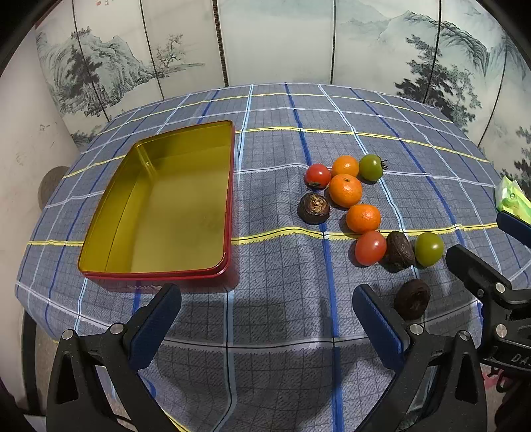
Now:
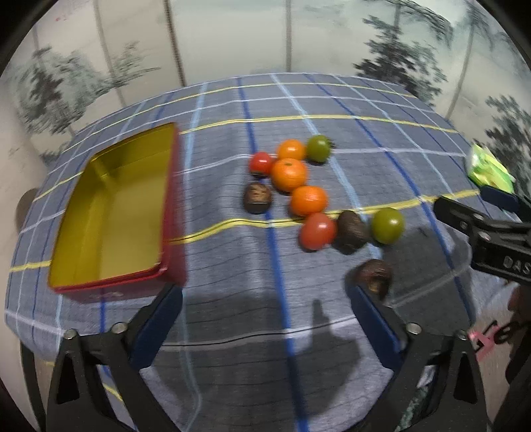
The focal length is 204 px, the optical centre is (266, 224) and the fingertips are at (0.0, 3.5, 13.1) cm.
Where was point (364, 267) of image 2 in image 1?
[406, 286]
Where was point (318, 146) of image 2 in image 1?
[373, 165]
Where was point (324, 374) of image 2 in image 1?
[363, 382]
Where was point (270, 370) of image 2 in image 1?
[318, 376]
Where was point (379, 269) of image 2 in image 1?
[421, 288]
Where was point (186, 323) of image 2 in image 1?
[232, 325]
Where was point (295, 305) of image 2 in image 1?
[344, 316]
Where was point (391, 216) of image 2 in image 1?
[432, 241]
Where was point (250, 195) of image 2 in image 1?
[310, 205]
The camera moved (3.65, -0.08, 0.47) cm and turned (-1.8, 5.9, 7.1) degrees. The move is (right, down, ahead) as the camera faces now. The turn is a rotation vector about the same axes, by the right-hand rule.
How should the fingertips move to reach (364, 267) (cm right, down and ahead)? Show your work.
In image 1: (406, 286)
Lens distortion: too large to triangulate
Estimated depth ≈ 15.0 cm
Right of the camera ≈ 8.0 cm
Down from the camera ≈ 3.5 cm
Offset = (right, down, depth) − fingertips = (8.0, 3.5, 15.0) − (0.0, 3.5, 13.1) = (8.0, 0.0, 1.9) cm
Between the fingers? no
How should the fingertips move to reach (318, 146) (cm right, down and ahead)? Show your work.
In image 1: (373, 165)
Lens distortion: too large to triangulate
Estimated depth ≈ 23.4 cm
Right of the camera ≈ 6.5 cm
Down from the camera ≈ -9.7 cm
Offset = (right, down, depth) − fingertips = (6.5, -9.7, 23.4) − (0.0, 3.5, 13.1) = (6.5, -13.2, 10.3) cm
Between the fingers? no
